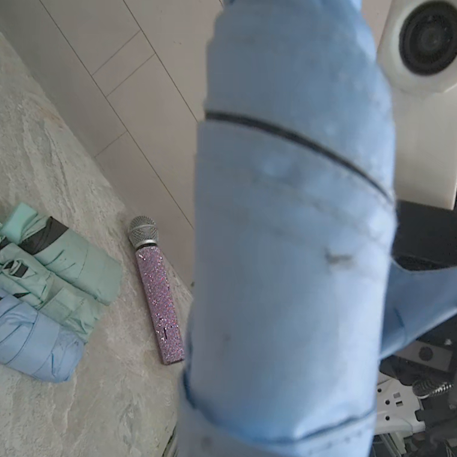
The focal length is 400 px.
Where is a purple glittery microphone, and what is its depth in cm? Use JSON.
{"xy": [144, 233], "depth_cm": 66.3}
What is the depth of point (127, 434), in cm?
53.5
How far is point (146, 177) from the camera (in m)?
0.77
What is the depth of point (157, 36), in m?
0.66
